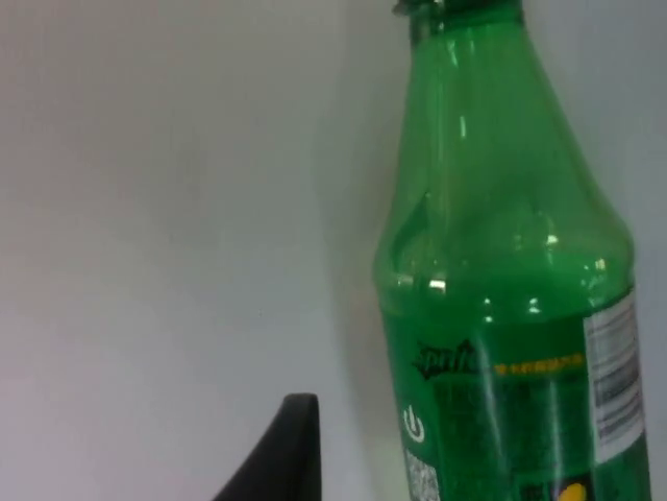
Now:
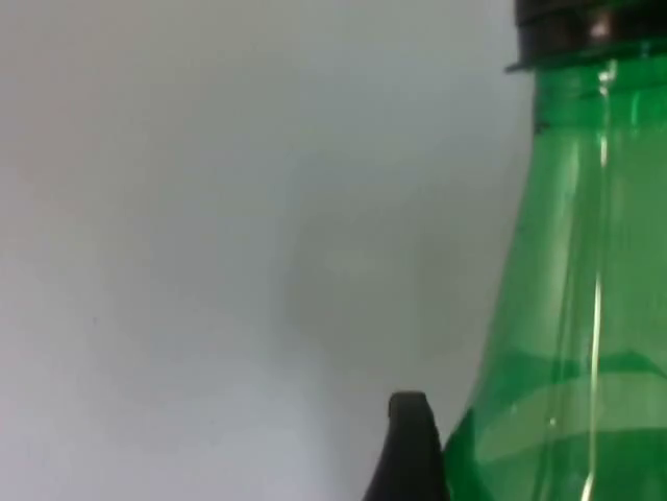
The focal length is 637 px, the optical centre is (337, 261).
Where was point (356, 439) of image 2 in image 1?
[369, 316]
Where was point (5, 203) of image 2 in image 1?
[98, 167]
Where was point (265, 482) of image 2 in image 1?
[305, 354]
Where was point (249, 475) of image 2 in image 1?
[293, 349]
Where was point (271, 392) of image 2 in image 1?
[300, 286]
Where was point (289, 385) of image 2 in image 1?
[312, 279]
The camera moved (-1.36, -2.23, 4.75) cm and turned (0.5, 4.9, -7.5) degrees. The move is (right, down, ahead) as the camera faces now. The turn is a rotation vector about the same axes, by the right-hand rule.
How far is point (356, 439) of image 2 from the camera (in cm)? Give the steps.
Match in image 1: (369, 316)
Lens distortion: small
Without the rotation = (369, 316) rotated by (-0.5, -4.9, 7.5) degrees = (307, 322)
Disparity in y = 322 − 439 = -117 px
Pixels from centre = 322 − 261 = 61 px
Depth = (focal length × move down − pixels from centre × move ahead) / disparity = (637 × (-2.23) − 61 × 4.75) / (-117) = (-1420.51 − 289.75) / (-117) = -1710.26 / (-117) = 14.6 cm
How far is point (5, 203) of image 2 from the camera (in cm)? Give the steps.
Match in image 1: (98, 167)
Lens distortion: small
Without the rotation = (98, 167) rotated by (-0.5, -4.9, 7.5) degrees = (49, 134)
Disparity in y = 134 − 203 = -69 px
Pixels from centre = 134 − 261 = -127 px
Depth = (focal length × move down − pixels from centre × move ahead) / disparity = (637 × (-2.23) − (-127) × 4.75) / (-69) = (-1420.51 − (-603.25)) / (-69) = -817.26 / (-69) = 11.8 cm
